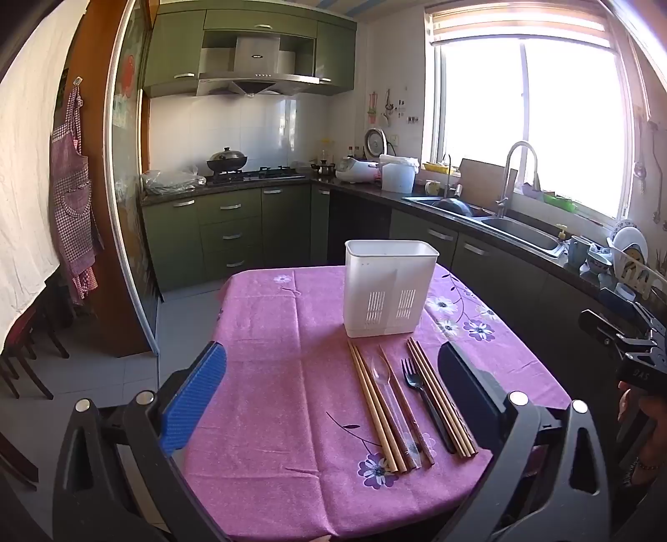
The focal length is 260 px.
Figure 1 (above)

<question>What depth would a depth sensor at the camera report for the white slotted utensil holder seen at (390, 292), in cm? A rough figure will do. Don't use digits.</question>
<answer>thirty-nine centimetres</answer>
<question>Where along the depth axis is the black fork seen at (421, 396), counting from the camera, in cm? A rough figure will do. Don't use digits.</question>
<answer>thirty-two centimetres</answer>
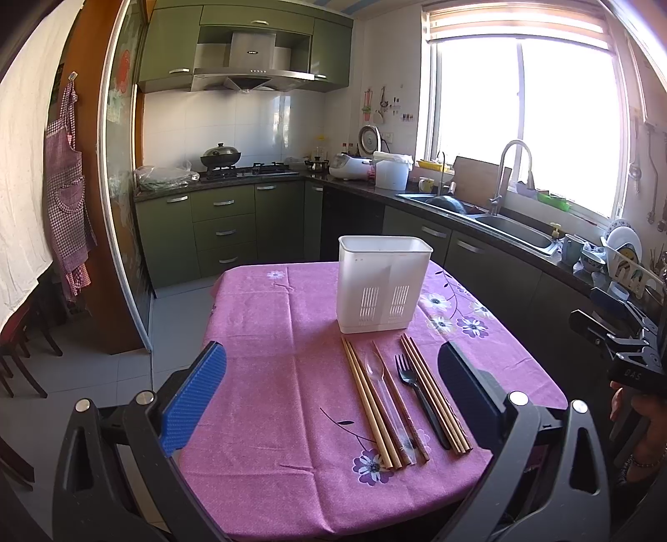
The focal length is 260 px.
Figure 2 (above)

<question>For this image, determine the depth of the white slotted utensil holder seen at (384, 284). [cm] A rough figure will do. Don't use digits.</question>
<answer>thirty-nine centimetres</answer>
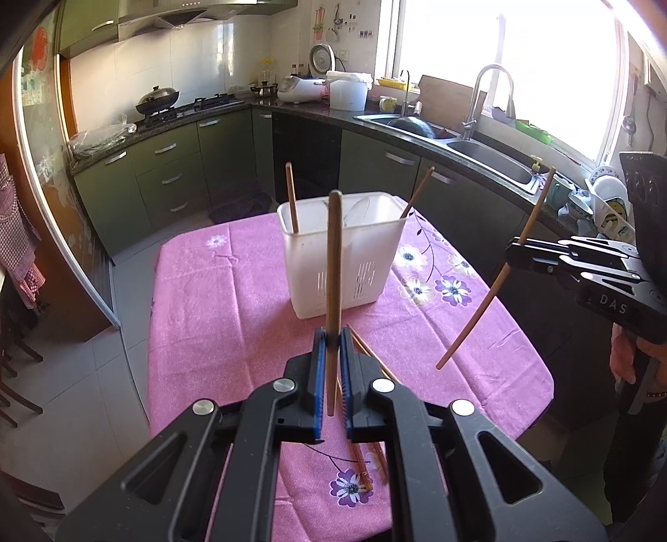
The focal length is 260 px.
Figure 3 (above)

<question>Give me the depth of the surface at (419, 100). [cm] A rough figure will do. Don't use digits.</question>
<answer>one hundred ten centimetres</answer>
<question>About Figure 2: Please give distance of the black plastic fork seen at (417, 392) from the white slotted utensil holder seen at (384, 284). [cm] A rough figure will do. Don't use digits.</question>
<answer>seventeen centimetres</answer>
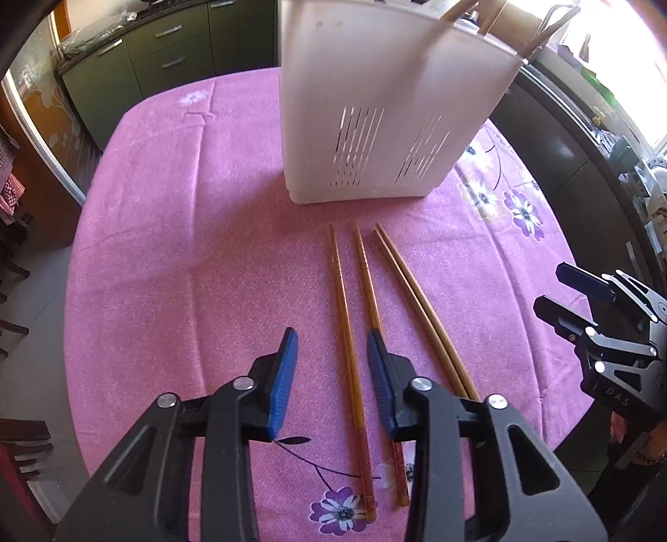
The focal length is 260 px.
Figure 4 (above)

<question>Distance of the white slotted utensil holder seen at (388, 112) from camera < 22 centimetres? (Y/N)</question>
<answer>Y</answer>
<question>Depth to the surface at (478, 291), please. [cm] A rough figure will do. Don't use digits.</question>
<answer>nineteen centimetres</answer>
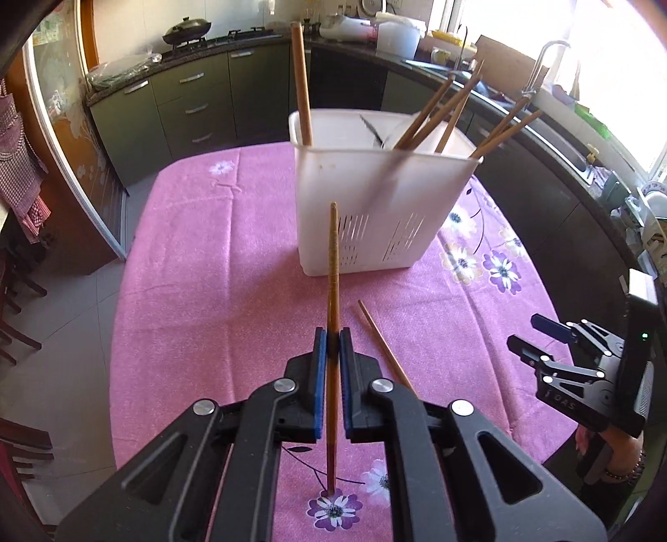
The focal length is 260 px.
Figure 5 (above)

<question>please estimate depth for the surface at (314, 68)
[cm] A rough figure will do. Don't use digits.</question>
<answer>one hundred nine centimetres</answer>
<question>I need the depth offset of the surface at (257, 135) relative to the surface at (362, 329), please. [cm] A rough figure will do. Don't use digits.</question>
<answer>one hundred thirty-six centimetres</answer>
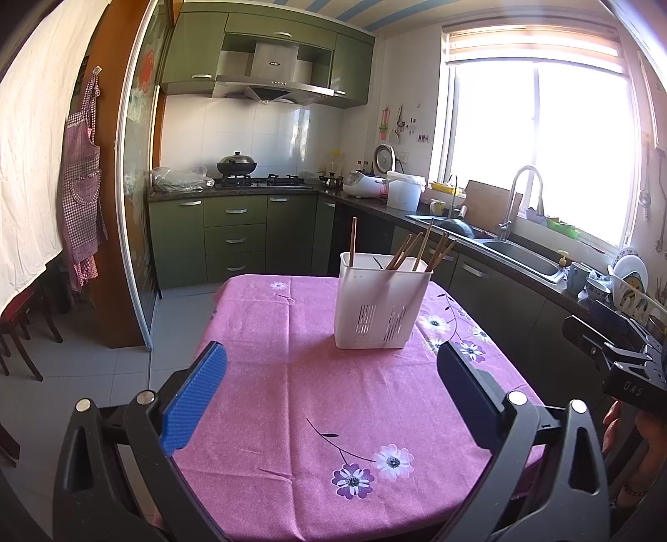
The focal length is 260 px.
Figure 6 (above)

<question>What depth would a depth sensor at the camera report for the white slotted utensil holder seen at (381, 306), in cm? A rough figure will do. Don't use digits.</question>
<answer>forty centimetres</answer>
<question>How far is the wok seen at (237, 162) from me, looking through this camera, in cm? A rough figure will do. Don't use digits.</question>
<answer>one hundred sixty-eight centimetres</answer>
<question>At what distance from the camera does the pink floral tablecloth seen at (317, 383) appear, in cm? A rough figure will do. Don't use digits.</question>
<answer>thirty-five centimetres</answer>
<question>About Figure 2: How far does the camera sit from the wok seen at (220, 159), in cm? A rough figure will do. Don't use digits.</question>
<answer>one hundred sixty-two centimetres</answer>
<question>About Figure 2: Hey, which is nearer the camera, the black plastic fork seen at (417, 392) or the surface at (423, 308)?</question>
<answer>the black plastic fork seen at (417, 392)</answer>
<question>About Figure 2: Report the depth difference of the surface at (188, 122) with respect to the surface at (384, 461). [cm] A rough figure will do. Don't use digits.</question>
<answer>one hundred forty centimetres</answer>
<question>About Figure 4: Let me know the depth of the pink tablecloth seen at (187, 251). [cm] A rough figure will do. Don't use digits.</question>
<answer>eighteen centimetres</answer>
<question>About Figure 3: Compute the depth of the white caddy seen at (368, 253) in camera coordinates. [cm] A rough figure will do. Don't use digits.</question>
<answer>thirty centimetres</answer>
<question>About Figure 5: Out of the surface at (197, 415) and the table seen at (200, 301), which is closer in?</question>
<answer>the surface at (197, 415)</answer>
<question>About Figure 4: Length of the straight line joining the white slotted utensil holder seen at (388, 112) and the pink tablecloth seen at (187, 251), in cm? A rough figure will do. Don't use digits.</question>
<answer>seventeen centimetres</answer>
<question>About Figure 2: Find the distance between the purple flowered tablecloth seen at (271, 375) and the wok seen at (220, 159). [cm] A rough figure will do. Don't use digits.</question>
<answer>one hundred seventy-seven centimetres</answer>
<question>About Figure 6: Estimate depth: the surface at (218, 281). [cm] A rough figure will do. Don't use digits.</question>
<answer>one hundred eighty-six centimetres</answer>
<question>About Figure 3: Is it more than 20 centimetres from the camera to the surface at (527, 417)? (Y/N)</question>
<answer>Y</answer>
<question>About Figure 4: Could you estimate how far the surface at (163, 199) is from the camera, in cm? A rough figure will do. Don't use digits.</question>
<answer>nineteen centimetres</answer>
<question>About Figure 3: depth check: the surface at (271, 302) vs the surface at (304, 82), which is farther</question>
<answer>the surface at (304, 82)</answer>
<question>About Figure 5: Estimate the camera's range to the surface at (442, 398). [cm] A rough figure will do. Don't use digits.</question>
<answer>twenty-one centimetres</answer>
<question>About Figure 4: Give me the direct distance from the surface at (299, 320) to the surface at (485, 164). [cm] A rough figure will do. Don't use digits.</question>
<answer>twenty-nine centimetres</answer>
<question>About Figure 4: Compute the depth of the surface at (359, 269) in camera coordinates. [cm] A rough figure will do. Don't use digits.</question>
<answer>nineteen centimetres</answer>
